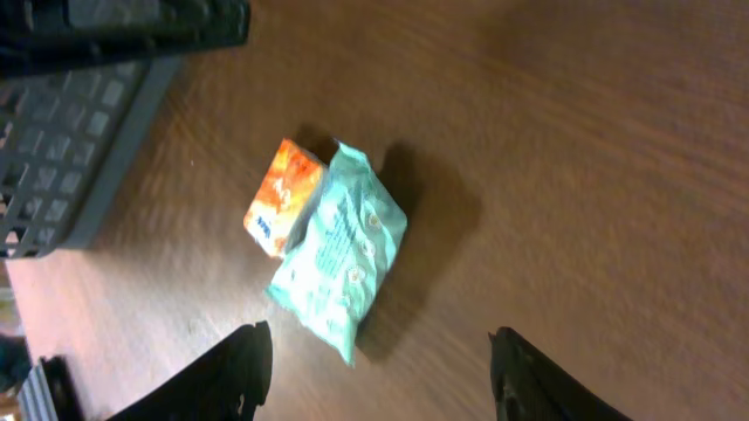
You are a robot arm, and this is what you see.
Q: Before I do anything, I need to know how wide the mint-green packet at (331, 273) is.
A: 5.4 centimeters
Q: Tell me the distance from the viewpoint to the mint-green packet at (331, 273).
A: 22.3 centimeters
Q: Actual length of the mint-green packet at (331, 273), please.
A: 10.4 centimeters
